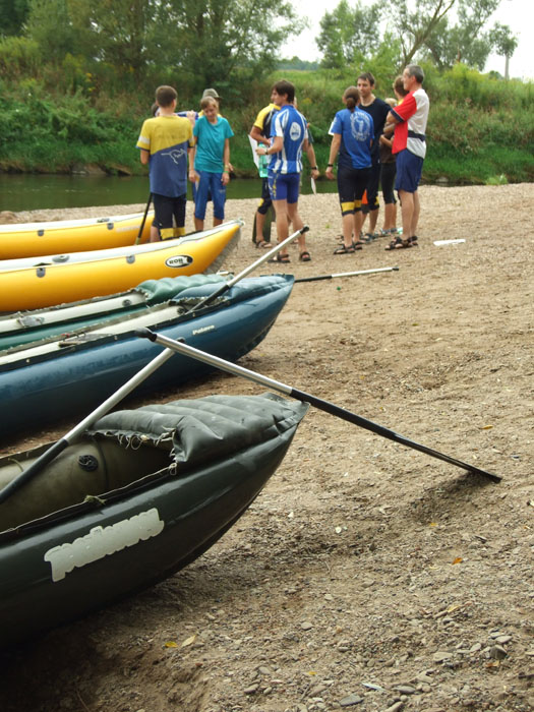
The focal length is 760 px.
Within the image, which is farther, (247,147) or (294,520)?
(247,147)

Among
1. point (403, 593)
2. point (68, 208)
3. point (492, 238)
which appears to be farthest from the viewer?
point (68, 208)

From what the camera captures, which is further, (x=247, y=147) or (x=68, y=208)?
(x=247, y=147)

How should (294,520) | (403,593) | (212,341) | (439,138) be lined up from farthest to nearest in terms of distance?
(439,138) > (212,341) > (294,520) > (403,593)

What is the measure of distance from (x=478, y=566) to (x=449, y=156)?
87.0 ft

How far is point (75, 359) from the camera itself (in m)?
4.84

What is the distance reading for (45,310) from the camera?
18.4 feet

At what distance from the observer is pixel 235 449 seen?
2889 millimetres

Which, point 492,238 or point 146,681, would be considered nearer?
point 146,681

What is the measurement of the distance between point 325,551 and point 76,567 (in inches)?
45.1

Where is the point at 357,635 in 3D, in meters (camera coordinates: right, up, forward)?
(0.32, -0.99, 2.70)

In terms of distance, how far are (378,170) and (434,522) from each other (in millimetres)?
6190

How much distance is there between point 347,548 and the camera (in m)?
3.31

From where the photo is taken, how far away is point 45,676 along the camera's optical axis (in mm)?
2770

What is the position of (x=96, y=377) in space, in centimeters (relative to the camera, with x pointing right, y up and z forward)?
(-110, -14, 488)

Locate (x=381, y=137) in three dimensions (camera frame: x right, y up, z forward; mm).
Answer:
(1332, 2528, 8820)

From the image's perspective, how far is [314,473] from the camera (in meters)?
4.04

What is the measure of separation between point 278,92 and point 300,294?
2.19m

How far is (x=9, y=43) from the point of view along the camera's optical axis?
106ft

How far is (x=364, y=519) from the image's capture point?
11.5 ft

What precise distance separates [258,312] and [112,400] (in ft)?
8.91

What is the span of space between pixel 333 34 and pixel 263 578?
136ft

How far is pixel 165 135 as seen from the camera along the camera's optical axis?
7852 mm
